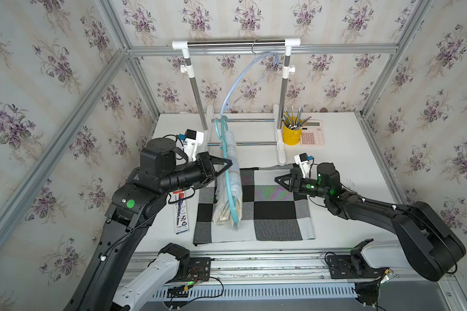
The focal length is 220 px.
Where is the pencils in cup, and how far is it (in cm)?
(292, 122), 106.5 cm
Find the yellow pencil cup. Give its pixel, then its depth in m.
(290, 137), 1.037 m
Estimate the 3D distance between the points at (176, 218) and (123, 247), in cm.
48.3
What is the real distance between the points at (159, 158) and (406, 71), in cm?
106.2
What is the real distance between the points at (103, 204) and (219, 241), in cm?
46.4
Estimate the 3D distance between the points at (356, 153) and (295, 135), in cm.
32.1
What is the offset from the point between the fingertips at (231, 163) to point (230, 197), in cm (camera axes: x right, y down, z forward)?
0.1, 8.6, -3.1
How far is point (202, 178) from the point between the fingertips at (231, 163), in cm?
10.4
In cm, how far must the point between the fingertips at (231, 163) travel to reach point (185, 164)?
13.0
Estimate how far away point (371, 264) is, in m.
0.621
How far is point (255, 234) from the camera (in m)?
0.811
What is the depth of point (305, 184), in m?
0.755
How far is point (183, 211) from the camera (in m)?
0.864
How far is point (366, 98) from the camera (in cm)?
121.2
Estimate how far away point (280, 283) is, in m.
0.723
